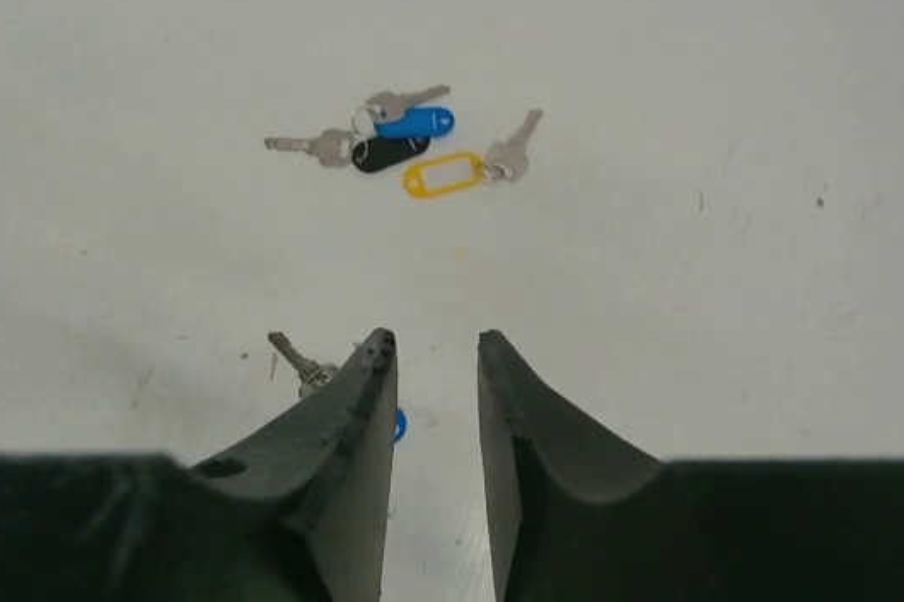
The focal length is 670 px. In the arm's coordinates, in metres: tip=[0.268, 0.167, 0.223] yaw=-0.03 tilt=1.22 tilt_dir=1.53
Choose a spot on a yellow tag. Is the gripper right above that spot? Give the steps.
Yellow tag: pixel (428, 179)
Spot straight below the gripper: (428, 433)
Error right in the image ~ -0.001 m
Error up in the image ~ 0.145 m
Image right, in the arm's axes = (cos(yaw), sin(yaw)) = (cos(-0.03), sin(-0.03)) = (1.000, -0.030)
Image up, in the arm's axes = (-sin(yaw), cos(yaw)) = (0.030, 1.000)
Move = error right * image right + error up * image up = -0.001 * (1.000, -0.030) + 0.145 * (0.030, 1.000) = (0.003, 0.145) m
Goal = tip + move = (0.268, 0.167) + (0.003, 0.145) = (0.271, 0.312) m
Distance to move = sqrt(0.003**2 + 0.145**2) = 0.145 m
Lined up (within 0.02 m)? 0.145 >= 0.02, so no
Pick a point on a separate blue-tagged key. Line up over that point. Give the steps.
Separate blue-tagged key: pixel (425, 123)
Spot straight below the gripper: (428, 433)
Error right in the image ~ -0.003 m
Error up in the image ~ 0.180 m
Image right, in the arm's axes = (cos(yaw), sin(yaw)) = (cos(-0.03), sin(-0.03)) = (1.000, -0.030)
Image up, in the arm's axes = (-sin(yaw), cos(yaw)) = (0.030, 1.000)
Move = error right * image right + error up * image up = -0.003 * (1.000, -0.030) + 0.180 * (0.030, 1.000) = (0.002, 0.180) m
Goal = tip + move = (0.268, 0.167) + (0.002, 0.180) = (0.270, 0.347) m
Distance to move = sqrt(0.002**2 + 0.180**2) = 0.180 m
Lined up to begin with (within 0.02 m)? 0.180 >= 0.02, so no
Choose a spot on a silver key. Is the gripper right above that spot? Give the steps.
Silver key: pixel (330, 149)
Spot straight below the gripper: (428, 433)
Error right in the image ~ -0.060 m
Error up in the image ~ 0.163 m
Image right, in the arm's axes = (cos(yaw), sin(yaw)) = (cos(-0.03), sin(-0.03)) = (1.000, -0.030)
Image up, in the arm's axes = (-sin(yaw), cos(yaw)) = (0.030, 1.000)
Move = error right * image right + error up * image up = -0.060 * (1.000, -0.030) + 0.163 * (0.030, 1.000) = (-0.055, 0.165) m
Goal = tip + move = (0.268, 0.167) + (-0.055, 0.165) = (0.213, 0.332) m
Distance to move = sqrt((-0.055)**2 + 0.165**2) = 0.174 m
Lined up (within 0.02 m)? 0.174 >= 0.02, so no
